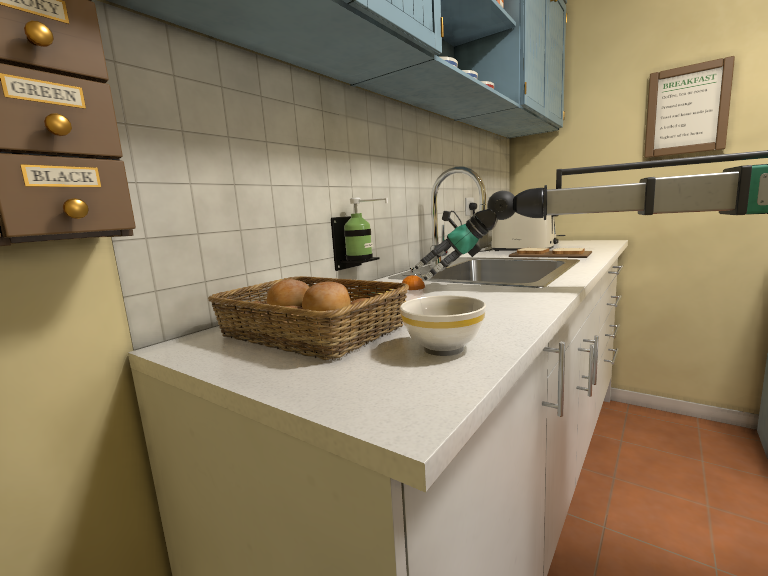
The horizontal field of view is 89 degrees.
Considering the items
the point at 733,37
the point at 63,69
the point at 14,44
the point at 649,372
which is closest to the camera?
the point at 14,44

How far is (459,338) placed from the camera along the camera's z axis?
0.567 meters

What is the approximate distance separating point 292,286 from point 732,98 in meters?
2.112

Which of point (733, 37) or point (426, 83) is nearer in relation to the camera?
point (426, 83)

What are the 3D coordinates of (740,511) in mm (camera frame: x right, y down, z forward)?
(1277, 801, 1394)

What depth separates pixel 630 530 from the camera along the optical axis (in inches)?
52.91

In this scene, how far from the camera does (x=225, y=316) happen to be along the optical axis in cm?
72.6

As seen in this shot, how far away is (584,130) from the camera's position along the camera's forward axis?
2.043 m

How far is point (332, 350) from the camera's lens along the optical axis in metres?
0.591

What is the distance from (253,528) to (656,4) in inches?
98.56

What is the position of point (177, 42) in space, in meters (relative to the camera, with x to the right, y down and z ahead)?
(-0.394, -0.469, 0.743)

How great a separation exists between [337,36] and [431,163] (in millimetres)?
785

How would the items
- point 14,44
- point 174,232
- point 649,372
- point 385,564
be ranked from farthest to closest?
point 649,372 → point 174,232 → point 14,44 → point 385,564

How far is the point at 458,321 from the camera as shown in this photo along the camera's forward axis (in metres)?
0.551

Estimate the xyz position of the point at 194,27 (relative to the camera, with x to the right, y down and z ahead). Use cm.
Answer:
(-36.5, -50.2, 74.9)

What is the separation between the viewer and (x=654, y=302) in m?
2.009

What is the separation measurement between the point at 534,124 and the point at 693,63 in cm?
70.7

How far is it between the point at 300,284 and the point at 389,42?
581mm

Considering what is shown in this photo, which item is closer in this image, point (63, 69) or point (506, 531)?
point (63, 69)

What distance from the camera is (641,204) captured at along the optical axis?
847 millimetres

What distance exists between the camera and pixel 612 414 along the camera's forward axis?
2.068m

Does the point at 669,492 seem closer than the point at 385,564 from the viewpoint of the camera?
No

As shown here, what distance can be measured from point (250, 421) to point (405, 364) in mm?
224
